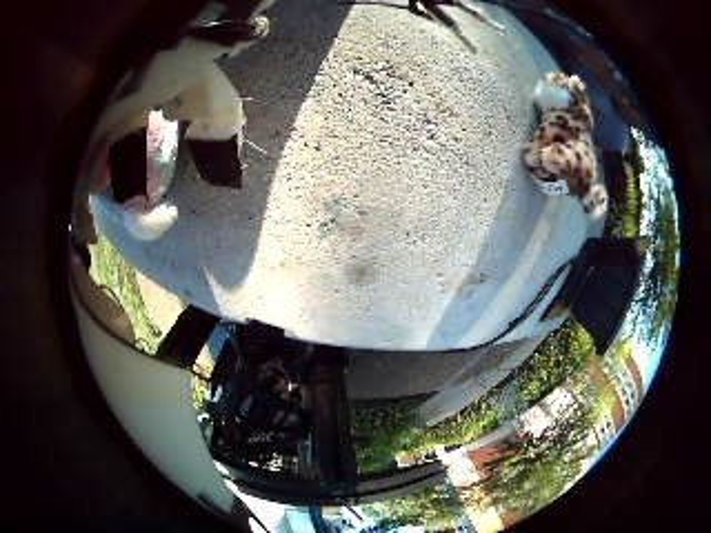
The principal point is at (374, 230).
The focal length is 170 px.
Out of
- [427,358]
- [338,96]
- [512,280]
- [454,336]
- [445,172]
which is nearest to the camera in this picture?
[338,96]

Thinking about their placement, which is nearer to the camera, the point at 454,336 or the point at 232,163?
the point at 232,163

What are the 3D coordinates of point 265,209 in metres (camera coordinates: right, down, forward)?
(-0.068, -0.023, 0.096)

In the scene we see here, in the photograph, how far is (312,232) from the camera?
0.11 metres

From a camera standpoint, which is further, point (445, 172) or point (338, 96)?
point (445, 172)

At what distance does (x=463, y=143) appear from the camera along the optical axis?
0.10 m

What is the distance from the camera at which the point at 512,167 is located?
11.2cm

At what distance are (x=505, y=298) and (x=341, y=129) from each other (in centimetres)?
27.4

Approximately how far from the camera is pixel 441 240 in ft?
0.42

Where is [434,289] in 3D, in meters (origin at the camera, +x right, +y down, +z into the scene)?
(0.060, 0.041, 0.150)

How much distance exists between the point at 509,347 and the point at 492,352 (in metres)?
0.52

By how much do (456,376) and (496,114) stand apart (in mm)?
2293

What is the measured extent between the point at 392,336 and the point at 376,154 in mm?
174

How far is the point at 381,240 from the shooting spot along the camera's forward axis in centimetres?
11.9

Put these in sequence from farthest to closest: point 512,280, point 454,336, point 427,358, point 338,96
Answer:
point 427,358
point 454,336
point 512,280
point 338,96

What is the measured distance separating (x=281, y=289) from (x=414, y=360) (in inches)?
52.78

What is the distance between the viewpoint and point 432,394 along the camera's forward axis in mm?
1573

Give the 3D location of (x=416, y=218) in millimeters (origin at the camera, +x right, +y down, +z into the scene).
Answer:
(32, -19, 117)

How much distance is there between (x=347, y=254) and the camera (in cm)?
11.9

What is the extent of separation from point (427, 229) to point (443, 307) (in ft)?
0.31

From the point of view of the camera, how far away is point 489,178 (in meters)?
0.11

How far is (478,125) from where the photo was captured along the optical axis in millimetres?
94

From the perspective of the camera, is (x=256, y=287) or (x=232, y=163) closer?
(x=232, y=163)
